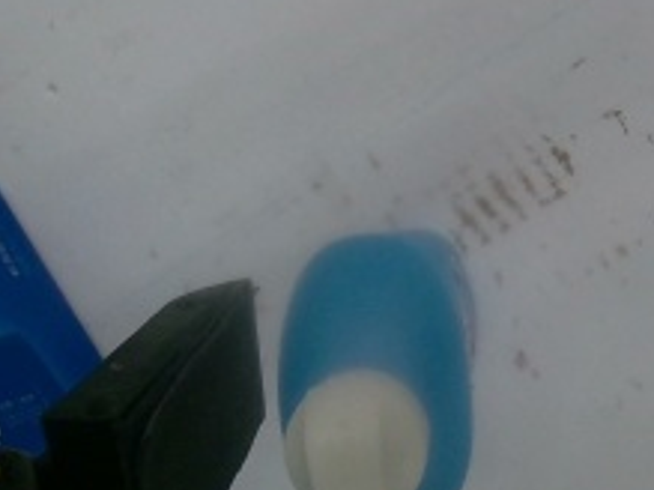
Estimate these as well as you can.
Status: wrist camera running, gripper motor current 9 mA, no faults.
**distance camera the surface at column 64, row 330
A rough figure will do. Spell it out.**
thirty-five centimetres

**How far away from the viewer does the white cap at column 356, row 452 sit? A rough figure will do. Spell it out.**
fourteen centimetres

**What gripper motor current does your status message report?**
9 mA

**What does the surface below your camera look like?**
It is a pale, whitish surface with scattered brown marks and specks.

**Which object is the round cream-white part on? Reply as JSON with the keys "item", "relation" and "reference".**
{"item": "round cream-white part", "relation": "on", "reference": "rounded blue object"}

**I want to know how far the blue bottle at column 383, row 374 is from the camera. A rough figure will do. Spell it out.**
fifteen centimetres

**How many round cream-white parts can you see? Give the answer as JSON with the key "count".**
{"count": 1}

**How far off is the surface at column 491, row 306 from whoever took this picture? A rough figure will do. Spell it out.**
thirty-two centimetres

